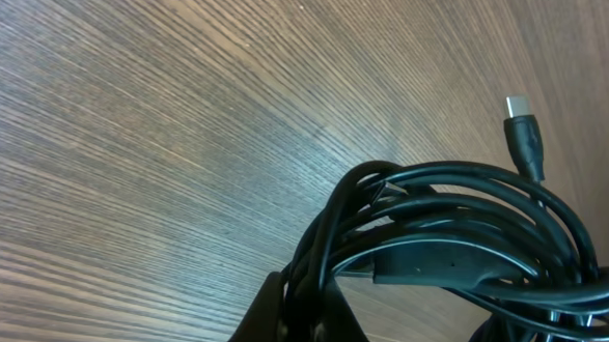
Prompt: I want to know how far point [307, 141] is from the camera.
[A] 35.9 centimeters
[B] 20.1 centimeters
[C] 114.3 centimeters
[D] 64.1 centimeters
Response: [B] 20.1 centimeters

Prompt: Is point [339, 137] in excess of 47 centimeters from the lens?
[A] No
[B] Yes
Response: [A] No

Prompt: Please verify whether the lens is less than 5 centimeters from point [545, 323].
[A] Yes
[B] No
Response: [B] No

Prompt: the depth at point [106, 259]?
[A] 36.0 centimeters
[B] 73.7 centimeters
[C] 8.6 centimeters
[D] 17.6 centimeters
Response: [D] 17.6 centimeters

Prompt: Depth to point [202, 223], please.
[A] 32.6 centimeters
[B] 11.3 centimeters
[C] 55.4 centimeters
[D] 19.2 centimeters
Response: [D] 19.2 centimeters

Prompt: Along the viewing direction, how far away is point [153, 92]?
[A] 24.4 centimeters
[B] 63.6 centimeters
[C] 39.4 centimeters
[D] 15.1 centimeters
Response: [D] 15.1 centimeters

